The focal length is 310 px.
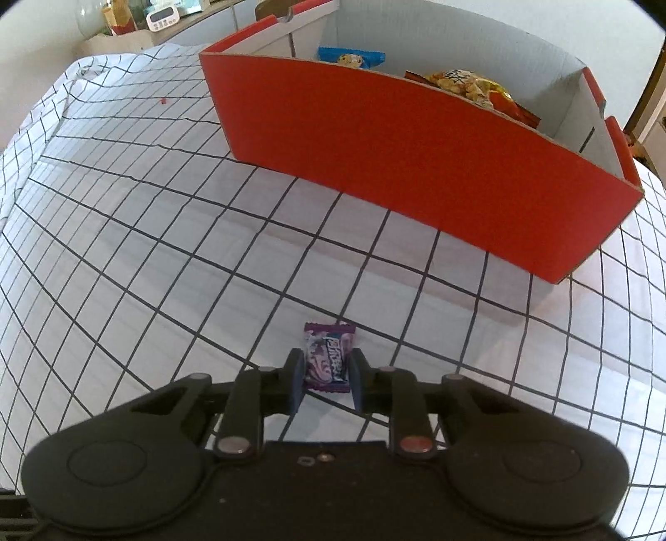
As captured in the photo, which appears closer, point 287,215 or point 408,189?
point 408,189

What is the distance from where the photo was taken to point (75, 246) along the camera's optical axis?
22.3 cm

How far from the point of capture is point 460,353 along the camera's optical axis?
0.17 m

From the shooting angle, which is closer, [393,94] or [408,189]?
[393,94]

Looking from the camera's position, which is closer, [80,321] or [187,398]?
[187,398]

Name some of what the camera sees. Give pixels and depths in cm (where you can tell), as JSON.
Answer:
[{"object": "purple candy packet", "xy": [327, 357], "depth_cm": 14.2}, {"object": "orange snack bag", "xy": [470, 87], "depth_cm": 19.1}, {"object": "blue packet", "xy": [352, 58], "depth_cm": 24.1}, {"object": "red cardboard box", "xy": [416, 166], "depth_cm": 16.3}, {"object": "white timer", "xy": [162, 17]}]

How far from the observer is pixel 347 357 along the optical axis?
14.2cm

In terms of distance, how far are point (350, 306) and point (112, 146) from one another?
1.158ft

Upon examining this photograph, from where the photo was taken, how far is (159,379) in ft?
0.56

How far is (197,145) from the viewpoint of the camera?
10.46 inches

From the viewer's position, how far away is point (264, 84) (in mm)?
155

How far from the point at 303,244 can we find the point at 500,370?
5.97 inches

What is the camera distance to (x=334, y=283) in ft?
0.63

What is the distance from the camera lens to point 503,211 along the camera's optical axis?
0.16m

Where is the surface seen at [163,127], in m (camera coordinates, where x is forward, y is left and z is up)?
(0.290, 0.190, 0.180)

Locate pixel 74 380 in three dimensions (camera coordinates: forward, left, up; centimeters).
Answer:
(16.8, 19.2, -7.4)

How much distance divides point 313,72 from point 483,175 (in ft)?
0.34

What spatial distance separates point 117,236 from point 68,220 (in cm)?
10.0
